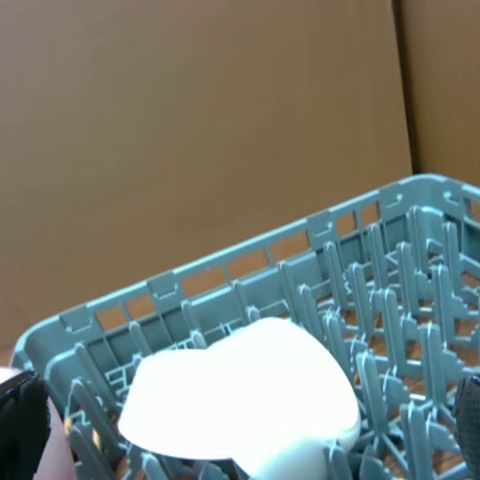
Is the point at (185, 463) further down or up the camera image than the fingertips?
Down
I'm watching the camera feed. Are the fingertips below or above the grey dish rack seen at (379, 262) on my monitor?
Below
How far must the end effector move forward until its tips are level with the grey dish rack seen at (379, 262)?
13.7 inches
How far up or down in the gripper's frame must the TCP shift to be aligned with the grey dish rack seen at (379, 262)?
Down by 5.9 inches
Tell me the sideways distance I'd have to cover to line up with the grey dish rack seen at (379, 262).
Right by 5.4 inches
